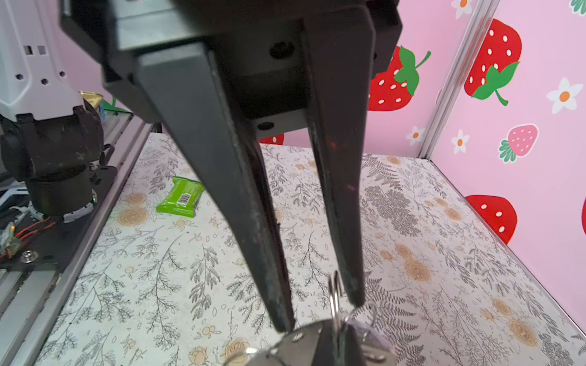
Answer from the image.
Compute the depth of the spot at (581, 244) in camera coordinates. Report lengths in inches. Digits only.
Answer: 17.7
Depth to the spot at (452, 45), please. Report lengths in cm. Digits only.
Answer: 71.6
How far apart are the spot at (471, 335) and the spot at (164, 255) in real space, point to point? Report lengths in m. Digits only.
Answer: 0.441
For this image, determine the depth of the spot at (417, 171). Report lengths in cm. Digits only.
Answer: 75.6
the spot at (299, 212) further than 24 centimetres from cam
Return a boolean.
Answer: true
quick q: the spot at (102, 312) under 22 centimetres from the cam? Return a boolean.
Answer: false
